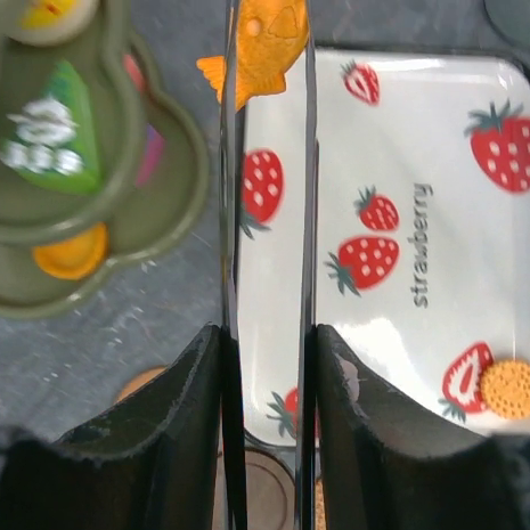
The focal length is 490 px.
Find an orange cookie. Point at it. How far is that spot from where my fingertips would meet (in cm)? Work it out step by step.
Where the fingertips would meet: at (269, 337), depth ≈ 14.9 cm
Orange cookie: at (511, 382), depth ≈ 39.8 cm
Ahead = object depth - fingertip depth = 39.8 - 14.9 = 24.9 cm
Right of the fingertips ≈ 19.3 cm
Down from the fingertips ≈ 6.8 cm
Total distance = √(ahead² + right² + down²) = √(24.9² + 19.3² + 6.8²) = 32.2 cm
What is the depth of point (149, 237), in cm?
42.5
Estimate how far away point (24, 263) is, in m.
0.420
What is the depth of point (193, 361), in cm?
11.1
